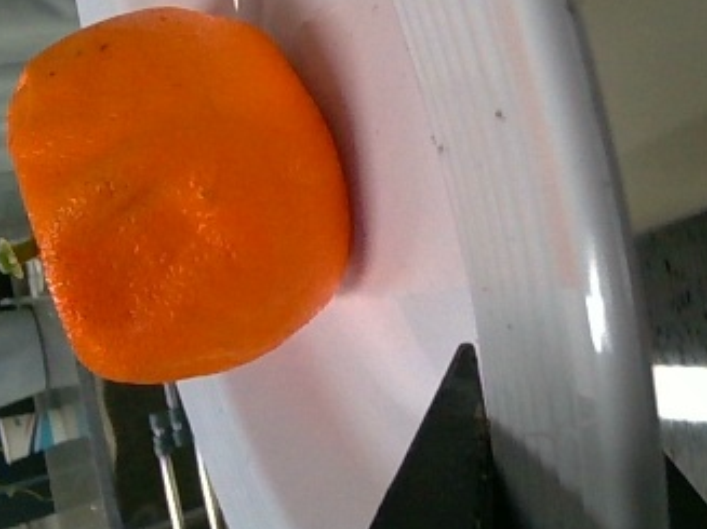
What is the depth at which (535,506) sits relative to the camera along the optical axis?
0.242 feet

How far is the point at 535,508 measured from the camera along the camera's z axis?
74mm

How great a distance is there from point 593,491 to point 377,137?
0.306 feet

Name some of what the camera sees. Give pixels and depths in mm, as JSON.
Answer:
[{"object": "plate", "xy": [567, 208], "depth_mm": 57}, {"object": "orange", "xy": [176, 197], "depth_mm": 140}]

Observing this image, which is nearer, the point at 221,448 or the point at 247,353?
the point at 247,353

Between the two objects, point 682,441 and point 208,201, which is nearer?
point 208,201

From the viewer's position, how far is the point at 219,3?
0.595ft

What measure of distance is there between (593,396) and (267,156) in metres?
0.10

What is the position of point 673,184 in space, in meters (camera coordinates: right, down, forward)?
(0.070, -0.018, 0.184)

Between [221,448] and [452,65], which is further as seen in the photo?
[221,448]

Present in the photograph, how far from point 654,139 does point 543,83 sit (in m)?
0.14

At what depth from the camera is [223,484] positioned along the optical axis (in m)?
0.22

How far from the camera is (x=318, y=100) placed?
0.530 feet

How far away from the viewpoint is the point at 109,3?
0.687 feet

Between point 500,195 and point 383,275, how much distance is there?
99 millimetres

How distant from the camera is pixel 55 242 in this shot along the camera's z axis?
0.461 feet

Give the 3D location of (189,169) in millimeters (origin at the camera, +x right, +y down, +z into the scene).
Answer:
(-26, -16, 141)

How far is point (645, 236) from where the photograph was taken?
0.20 meters
